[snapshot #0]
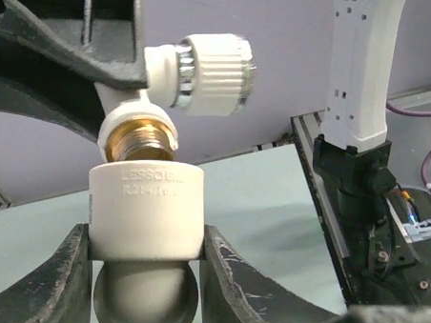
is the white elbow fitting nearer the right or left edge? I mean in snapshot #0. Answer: left
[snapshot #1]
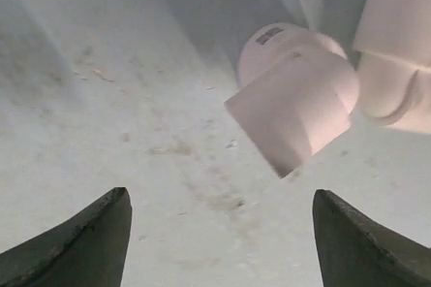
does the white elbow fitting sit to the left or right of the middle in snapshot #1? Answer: right
